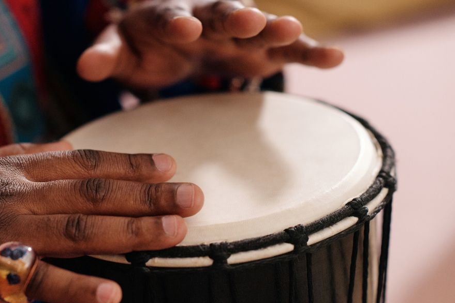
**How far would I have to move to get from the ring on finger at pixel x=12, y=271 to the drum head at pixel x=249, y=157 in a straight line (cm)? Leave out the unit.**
17.6

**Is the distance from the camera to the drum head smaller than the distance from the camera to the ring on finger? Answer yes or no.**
No

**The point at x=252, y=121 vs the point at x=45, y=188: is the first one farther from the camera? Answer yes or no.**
Yes

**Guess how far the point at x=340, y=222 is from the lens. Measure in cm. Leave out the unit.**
46.7

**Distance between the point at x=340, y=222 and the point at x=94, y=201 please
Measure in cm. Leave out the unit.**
14.2

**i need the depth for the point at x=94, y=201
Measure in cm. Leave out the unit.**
46.3

